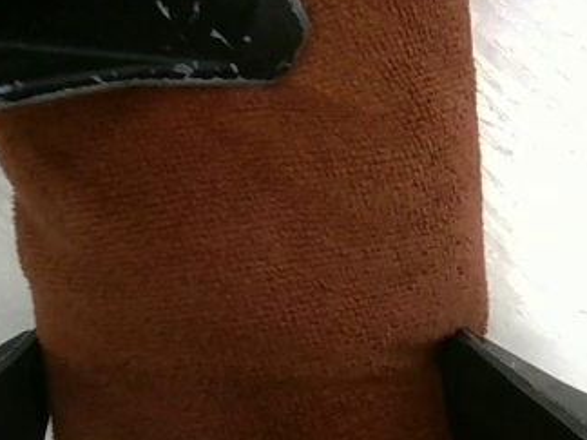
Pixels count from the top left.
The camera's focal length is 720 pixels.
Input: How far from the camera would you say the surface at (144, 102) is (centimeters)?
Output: Approx. 11.7 cm
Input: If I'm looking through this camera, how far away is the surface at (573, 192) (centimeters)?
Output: Approx. 16.1 cm
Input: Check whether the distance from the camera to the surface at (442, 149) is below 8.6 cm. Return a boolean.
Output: False
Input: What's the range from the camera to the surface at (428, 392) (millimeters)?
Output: Approx. 134 mm
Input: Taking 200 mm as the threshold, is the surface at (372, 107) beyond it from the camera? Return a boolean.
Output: False
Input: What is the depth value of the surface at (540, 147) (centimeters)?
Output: Approx. 16.0 cm
